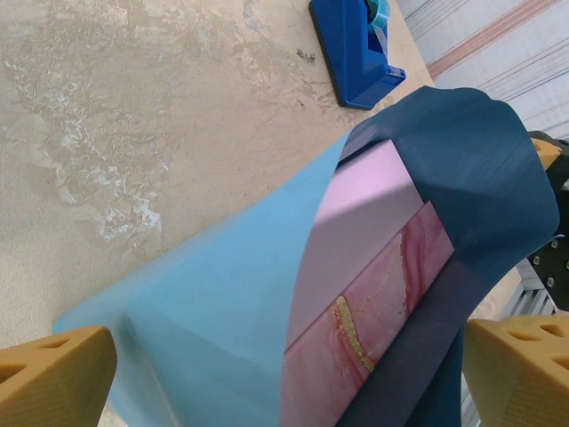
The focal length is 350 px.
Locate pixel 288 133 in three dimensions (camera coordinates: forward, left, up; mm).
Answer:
(359, -8, 80)

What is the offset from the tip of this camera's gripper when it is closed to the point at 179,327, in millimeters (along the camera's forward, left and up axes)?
(2, 29, 2)

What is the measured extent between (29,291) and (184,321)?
0.505 ft

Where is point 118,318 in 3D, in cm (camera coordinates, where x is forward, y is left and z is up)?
(10.3, 4.9, -3.2)

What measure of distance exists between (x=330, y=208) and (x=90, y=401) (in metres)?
0.099

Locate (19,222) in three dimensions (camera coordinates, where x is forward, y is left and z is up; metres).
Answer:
(0.202, 0.154, -0.007)

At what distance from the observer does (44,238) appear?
0.207 m

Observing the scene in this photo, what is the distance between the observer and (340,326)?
124 millimetres

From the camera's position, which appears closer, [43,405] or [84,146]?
[43,405]

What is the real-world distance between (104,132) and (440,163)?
221 millimetres

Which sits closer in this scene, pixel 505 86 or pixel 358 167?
pixel 358 167

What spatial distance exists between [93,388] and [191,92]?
26.3 centimetres

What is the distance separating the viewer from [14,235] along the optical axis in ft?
0.652

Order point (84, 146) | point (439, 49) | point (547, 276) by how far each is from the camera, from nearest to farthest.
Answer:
point (547, 276) < point (84, 146) < point (439, 49)

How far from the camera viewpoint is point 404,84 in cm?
55.0

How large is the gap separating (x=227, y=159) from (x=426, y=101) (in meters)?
0.190

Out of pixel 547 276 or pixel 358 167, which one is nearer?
pixel 358 167

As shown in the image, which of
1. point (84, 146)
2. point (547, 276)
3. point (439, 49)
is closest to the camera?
point (547, 276)

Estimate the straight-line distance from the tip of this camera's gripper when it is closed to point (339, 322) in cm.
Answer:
3.7

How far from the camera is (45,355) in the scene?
7.4 cm

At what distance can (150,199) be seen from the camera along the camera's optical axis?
25.3cm

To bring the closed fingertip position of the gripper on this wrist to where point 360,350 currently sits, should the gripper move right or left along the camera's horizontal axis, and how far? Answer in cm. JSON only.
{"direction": "right", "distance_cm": 2.8}

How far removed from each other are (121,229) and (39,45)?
139 mm

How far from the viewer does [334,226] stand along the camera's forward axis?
5.43 inches

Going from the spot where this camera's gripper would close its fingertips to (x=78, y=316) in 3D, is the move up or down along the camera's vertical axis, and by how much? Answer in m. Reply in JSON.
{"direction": "down", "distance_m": 0.023}

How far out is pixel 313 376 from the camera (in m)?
0.112

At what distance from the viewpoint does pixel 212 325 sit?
3.79 inches
